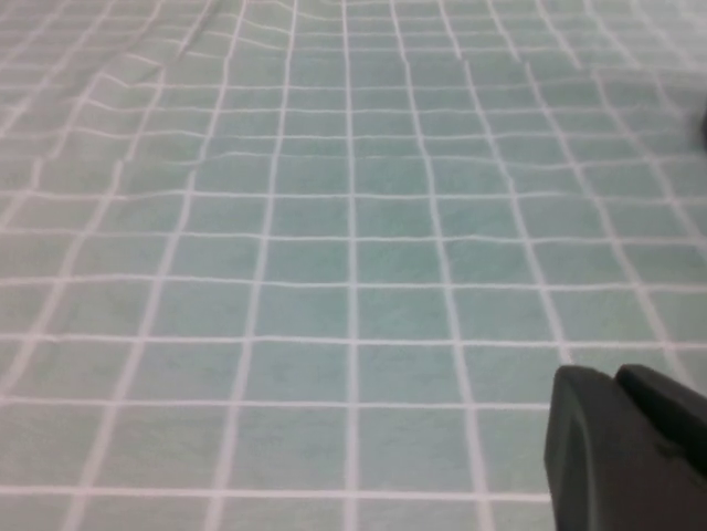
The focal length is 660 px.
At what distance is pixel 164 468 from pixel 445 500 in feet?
0.341

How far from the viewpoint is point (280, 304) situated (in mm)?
319

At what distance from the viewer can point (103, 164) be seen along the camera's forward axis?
1.368ft

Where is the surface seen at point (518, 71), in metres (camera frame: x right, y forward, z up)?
(0.134, 0.532, 0.161)

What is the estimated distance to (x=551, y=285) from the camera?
13.09 inches

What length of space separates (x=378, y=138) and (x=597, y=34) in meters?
0.274

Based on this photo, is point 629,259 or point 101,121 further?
point 101,121

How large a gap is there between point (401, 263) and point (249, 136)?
0.163 meters

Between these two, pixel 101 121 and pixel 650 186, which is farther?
pixel 101 121

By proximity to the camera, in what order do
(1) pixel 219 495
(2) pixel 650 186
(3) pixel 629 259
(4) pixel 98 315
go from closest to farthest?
(1) pixel 219 495 < (4) pixel 98 315 < (3) pixel 629 259 < (2) pixel 650 186

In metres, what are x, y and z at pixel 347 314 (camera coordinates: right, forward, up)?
(-0.001, 0.314, -0.019)

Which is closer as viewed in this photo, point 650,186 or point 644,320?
point 644,320

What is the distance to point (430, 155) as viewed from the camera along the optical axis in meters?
0.431

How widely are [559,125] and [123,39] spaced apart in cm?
36.6

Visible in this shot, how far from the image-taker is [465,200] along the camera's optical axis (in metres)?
0.390

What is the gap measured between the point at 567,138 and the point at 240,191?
0.723 feet

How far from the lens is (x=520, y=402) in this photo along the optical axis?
0.905ft

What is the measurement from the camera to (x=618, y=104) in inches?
19.20

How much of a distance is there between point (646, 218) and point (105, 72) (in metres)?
0.399

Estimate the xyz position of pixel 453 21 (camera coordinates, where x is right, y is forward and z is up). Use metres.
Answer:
(0.095, 0.616, 0.232)

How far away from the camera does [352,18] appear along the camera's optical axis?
2.035 ft

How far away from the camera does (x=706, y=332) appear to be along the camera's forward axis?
1.013 feet

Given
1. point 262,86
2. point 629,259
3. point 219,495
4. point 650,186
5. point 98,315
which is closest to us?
point 219,495
